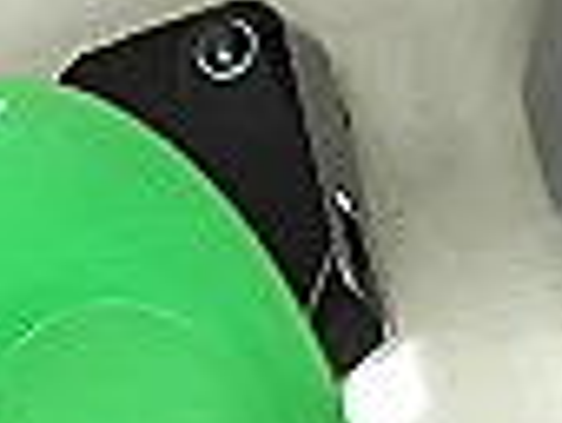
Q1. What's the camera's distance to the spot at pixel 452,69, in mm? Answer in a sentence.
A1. The camera is separated from the spot at pixel 452,69 by 783 mm.

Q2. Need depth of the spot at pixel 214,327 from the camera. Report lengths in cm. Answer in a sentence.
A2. From the lens, the spot at pixel 214,327 is about 15.6 cm away.

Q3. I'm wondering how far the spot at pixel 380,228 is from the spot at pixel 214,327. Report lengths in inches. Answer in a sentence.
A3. The actual distance between the spot at pixel 214,327 and the spot at pixel 380,228 is close to 25.1 in.

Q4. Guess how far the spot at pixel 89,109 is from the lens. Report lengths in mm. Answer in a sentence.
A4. From the viewpoint of this photo, the spot at pixel 89,109 is 154 mm away.

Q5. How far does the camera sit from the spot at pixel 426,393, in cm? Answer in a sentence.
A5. The range from the camera to the spot at pixel 426,393 is 73.8 cm.

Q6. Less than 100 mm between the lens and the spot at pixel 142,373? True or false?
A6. False.

